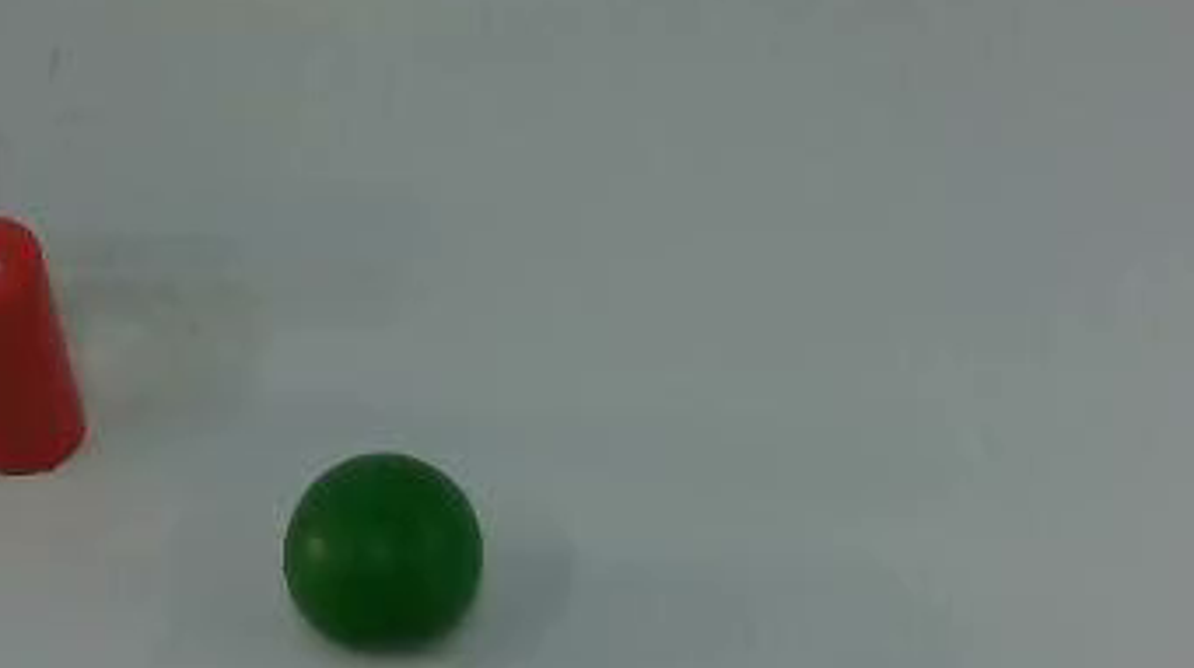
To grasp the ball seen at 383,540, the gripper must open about 43 mm.
